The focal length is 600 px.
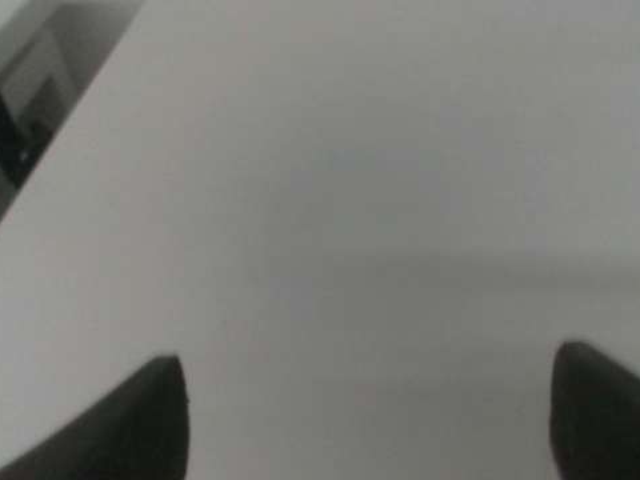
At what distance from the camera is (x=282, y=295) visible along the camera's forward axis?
0.912 feet

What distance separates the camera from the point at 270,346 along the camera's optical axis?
258 mm

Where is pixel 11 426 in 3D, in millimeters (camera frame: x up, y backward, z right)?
(-71, -239, -117)

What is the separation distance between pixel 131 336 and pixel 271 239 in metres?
0.08

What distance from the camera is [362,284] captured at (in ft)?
0.92

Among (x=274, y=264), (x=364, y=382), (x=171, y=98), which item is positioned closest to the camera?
(x=364, y=382)

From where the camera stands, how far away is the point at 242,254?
0.984 ft

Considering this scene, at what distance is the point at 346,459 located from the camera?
21.8 cm

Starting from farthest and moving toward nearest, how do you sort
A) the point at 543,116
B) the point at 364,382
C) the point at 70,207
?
the point at 543,116 → the point at 70,207 → the point at 364,382

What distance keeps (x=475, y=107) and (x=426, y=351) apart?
0.20 metres

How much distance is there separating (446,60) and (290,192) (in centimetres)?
18.2

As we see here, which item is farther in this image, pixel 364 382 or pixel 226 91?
pixel 226 91

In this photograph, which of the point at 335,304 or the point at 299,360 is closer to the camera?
the point at 299,360

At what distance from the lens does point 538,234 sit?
0.29 m

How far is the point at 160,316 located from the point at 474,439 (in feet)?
0.47

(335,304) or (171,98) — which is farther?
(171,98)

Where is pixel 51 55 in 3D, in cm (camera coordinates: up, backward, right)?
(17.4, -59.2, -25.3)

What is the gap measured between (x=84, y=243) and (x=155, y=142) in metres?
0.09

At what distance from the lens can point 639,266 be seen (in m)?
0.28

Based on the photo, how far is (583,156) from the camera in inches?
13.37

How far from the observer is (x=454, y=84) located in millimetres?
409

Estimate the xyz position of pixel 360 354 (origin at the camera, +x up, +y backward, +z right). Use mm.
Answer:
(-48, -251, 17)

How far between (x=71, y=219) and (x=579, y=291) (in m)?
0.26
